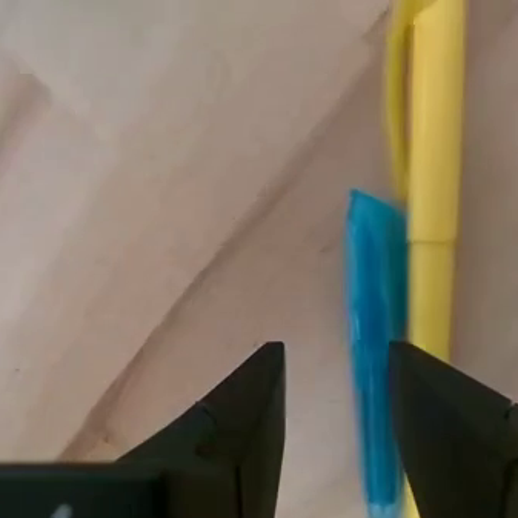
### Splitting the image down the middle, would the left piece hold less or more of the yellow marker @ <432, 200> than the right piece?
A) less B) more
A

### Reading the picture as a north-up map, is the yellow marker @ <432, 200> further south than the blue marker @ <371, 354>?
A) no B) yes
A

### If this photo were flipped left to right, which half would the yellow marker @ <432, 200> appear in, left or right?
A) right B) left
B

